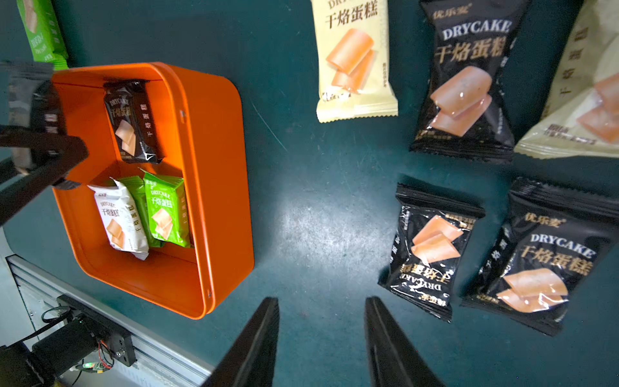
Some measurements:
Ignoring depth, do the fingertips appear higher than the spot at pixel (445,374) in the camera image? Yes.
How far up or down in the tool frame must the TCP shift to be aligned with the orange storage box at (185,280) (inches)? Go 3.7 in down.
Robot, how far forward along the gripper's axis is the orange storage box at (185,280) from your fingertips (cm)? The orange storage box at (185,280): 10.2 cm.
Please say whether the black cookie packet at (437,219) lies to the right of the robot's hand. Yes
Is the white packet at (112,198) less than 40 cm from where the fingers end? Yes
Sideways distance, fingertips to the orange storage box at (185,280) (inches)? 5.5 in left.
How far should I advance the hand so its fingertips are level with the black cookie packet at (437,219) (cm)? Around 5.6 cm to go.
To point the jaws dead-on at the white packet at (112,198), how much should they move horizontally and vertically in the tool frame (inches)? Move 8.5 in left and 0.8 in down.
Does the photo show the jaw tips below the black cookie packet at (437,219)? Yes.
